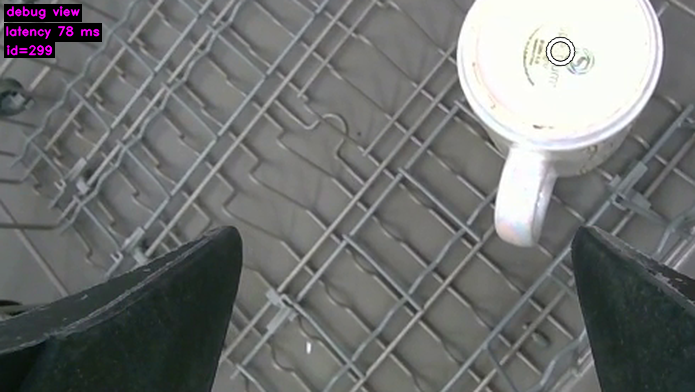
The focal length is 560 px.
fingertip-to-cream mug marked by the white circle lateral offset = right 6.4 cm
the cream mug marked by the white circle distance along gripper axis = 10.7 cm
